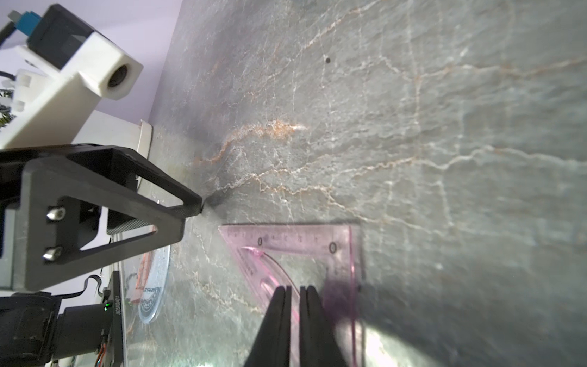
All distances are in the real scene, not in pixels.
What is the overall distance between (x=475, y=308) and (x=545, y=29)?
0.073 meters

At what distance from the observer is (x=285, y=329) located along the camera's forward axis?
8.1 centimetres

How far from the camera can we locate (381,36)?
0.100m

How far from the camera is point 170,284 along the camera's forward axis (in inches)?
9.34

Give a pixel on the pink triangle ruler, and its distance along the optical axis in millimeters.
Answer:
(303, 250), 113 millimeters

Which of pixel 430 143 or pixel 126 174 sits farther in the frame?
pixel 126 174

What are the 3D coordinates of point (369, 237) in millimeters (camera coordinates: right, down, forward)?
(28, 19, 91)

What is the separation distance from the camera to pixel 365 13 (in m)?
0.108

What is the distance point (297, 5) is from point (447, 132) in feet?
0.436

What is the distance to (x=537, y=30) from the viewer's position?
6.3 centimetres

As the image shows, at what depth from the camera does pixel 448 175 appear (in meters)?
0.074

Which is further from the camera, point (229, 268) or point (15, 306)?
point (15, 306)

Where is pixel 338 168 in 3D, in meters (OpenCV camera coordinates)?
(0.020, -0.006, 0.106)

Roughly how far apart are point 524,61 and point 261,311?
0.140 m

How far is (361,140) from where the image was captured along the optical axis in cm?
10.0

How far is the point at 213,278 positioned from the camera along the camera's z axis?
0.174m

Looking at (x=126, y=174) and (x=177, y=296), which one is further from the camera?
(x=177, y=296)

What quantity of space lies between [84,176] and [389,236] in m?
0.152
